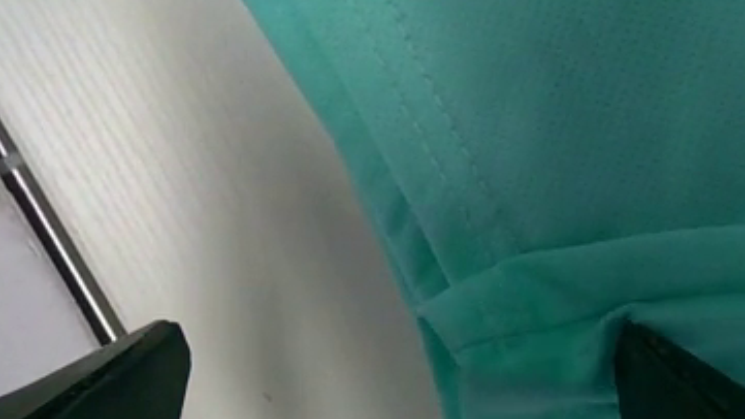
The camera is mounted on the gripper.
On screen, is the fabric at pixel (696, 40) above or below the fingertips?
Above.
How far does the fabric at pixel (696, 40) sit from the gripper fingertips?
0.072m.
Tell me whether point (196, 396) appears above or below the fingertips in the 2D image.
Below.
